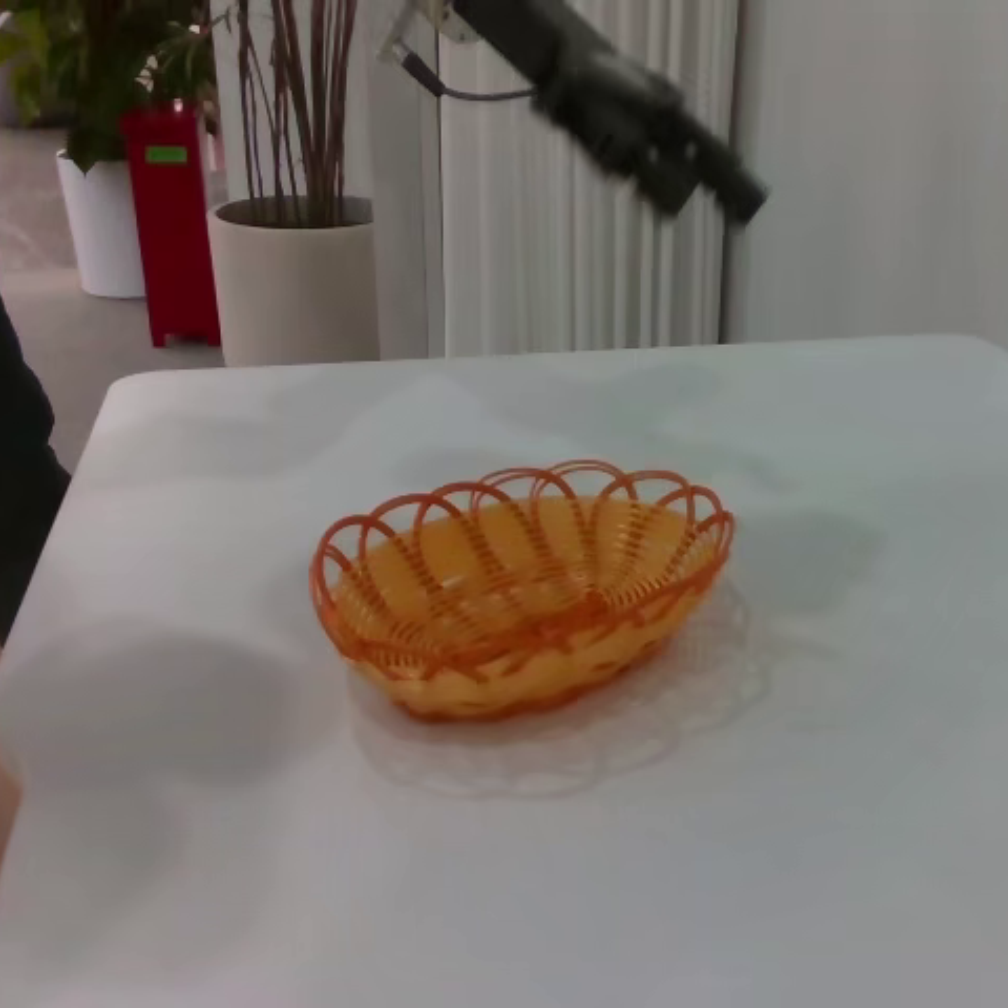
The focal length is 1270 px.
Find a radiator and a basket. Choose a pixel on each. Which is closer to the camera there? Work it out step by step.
Radiator: at (557, 261), depth ≈ 201.1 cm
Basket: at (490, 599), depth ≈ 52.0 cm
Comparison: 52.0 < 201.1
Closer to the camera: basket
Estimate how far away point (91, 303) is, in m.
3.544
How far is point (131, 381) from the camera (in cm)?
79.5
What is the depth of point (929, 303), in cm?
134.6
